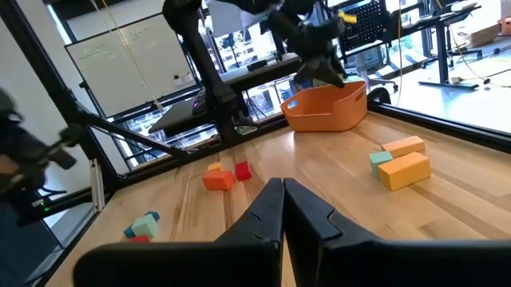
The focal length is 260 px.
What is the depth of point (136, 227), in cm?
44.3
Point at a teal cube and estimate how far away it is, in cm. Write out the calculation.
Location: (144, 227)
Edges: (140, 218), (150, 238)
Apparent size = √((150 − 140)² + (238 − 218)²) = 22 px
Actual size ≈ 3.9 cm
Distance from the camera = focal length × actual size ÷ apparent size = 260 × 3.9 ÷ 22 = 46.1 cm
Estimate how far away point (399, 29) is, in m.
2.258
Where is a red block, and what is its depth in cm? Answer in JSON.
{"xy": [243, 175], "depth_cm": 54.1}
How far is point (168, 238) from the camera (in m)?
0.432
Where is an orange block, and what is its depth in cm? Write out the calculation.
Location: (407, 170)
Edges: (399, 158), (409, 184)
Apparent size = √((409 − 399)² + (184 − 158)²) = 28 px
Actual size ≈ 3.8 cm
Distance from the camera = focal length × actual size ÷ apparent size = 260 × 3.8 ÷ 28 = 35.3 cm
